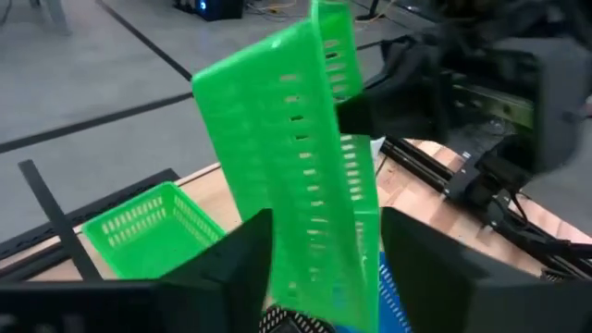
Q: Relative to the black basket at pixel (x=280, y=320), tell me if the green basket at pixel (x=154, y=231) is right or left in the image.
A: left
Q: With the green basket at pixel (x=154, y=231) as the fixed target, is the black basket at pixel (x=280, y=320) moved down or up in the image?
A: up
